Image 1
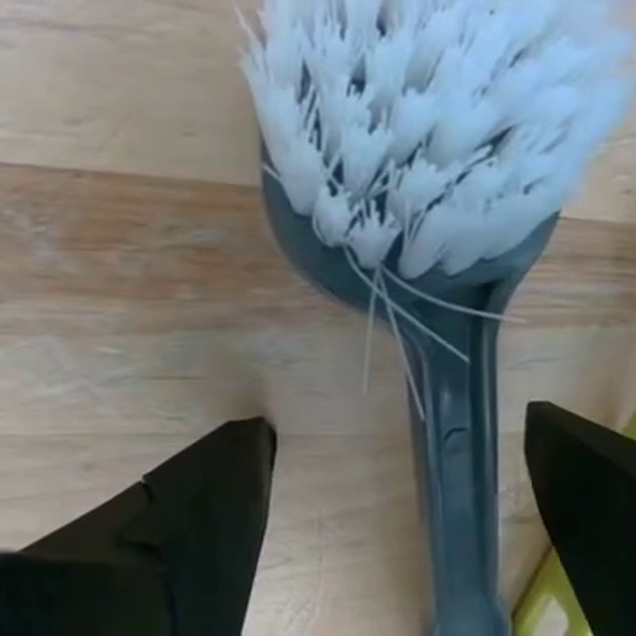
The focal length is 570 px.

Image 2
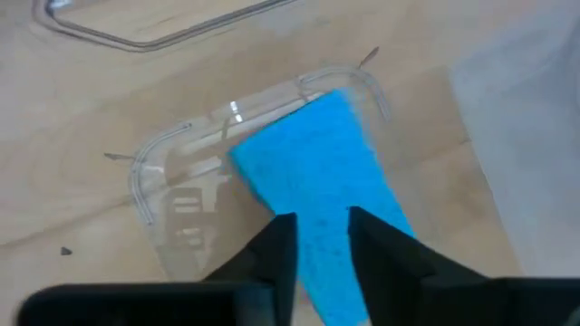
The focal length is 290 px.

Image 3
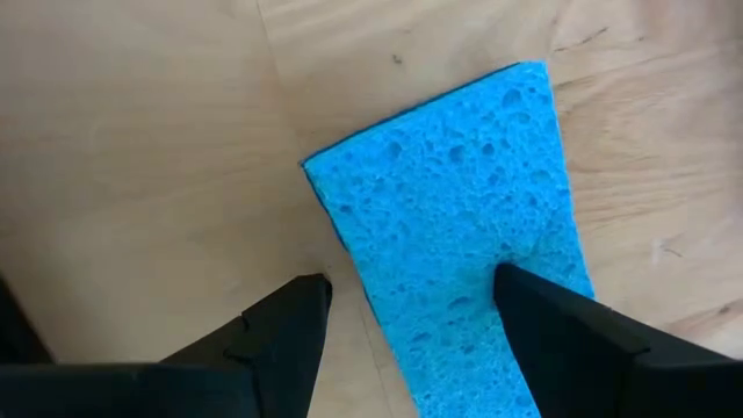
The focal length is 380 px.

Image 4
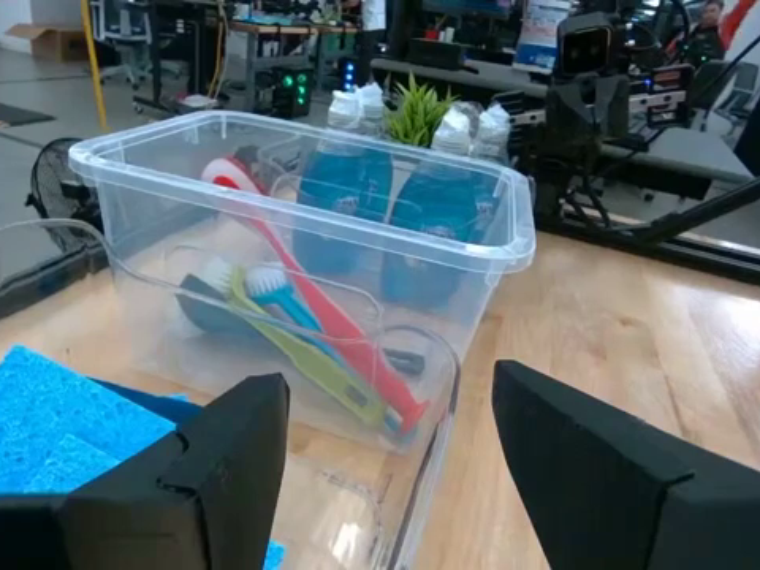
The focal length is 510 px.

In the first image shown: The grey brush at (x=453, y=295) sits 3.1 cm from the gripper's fingertips.
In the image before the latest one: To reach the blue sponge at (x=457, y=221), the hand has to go right.
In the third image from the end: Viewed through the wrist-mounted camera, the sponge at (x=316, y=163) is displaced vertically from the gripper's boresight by 0.9 cm up.
